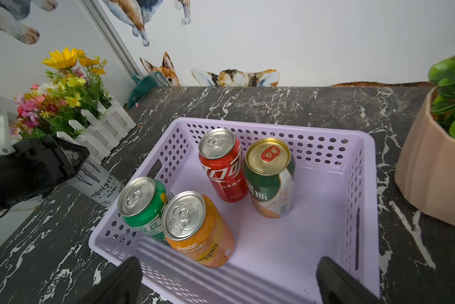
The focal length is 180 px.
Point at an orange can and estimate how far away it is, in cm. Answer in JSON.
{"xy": [198, 234], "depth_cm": 18.9}
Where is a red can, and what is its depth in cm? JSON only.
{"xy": [221, 157], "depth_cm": 24.1}
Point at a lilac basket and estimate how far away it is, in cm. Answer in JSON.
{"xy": [264, 285], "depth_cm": 24.2}
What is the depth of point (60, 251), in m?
0.371
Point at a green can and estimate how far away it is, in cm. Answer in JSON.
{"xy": [145, 196], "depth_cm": 23.6}
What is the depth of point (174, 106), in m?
0.590
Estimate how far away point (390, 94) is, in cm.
37.8
